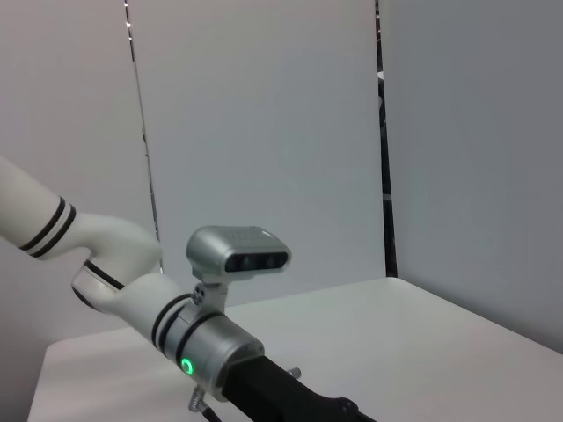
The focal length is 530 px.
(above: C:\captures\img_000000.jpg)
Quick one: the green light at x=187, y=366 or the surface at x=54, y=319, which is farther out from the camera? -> the surface at x=54, y=319
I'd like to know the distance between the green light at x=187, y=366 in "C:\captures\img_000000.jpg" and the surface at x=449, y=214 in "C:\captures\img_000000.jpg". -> 52.7 cm
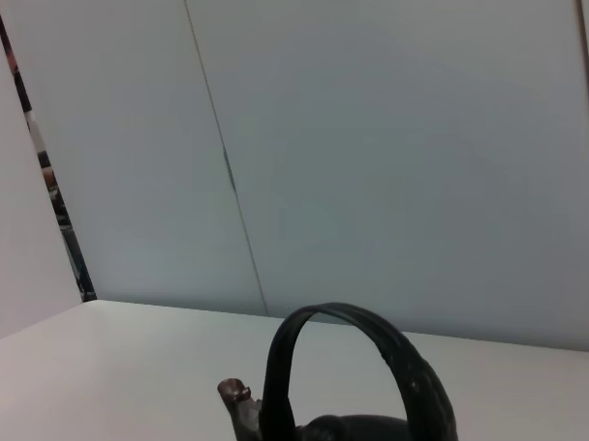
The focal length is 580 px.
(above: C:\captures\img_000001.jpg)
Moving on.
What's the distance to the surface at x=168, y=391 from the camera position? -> 56.5 cm
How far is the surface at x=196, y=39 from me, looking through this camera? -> 65.5 cm
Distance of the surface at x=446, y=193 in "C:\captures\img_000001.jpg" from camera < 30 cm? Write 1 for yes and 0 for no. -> 0
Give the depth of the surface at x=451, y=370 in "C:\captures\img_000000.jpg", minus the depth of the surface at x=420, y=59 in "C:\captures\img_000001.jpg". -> 12.5 cm
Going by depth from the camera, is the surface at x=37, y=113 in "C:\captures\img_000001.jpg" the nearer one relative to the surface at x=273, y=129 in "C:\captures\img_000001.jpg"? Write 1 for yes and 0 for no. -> 0
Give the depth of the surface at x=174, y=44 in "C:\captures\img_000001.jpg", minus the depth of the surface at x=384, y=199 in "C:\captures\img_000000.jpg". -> -29.6 cm
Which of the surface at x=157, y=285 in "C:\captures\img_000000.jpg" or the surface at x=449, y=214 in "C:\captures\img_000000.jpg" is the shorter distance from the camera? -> the surface at x=157, y=285 in "C:\captures\img_000000.jpg"
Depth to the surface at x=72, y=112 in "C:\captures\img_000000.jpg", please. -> 76.0 cm
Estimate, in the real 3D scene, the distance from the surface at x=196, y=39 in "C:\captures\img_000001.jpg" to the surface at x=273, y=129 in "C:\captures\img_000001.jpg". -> 13.7 cm
